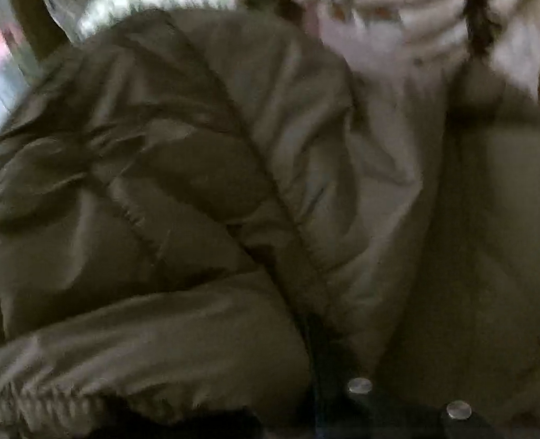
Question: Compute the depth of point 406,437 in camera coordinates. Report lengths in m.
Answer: 0.056 m

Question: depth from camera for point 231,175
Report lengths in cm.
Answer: 13.1 cm

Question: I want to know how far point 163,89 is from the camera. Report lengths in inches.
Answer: 5.1 in

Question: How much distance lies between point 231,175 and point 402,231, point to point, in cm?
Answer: 7.3 cm

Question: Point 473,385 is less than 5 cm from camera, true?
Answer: Nope

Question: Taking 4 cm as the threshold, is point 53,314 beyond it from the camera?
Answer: Yep

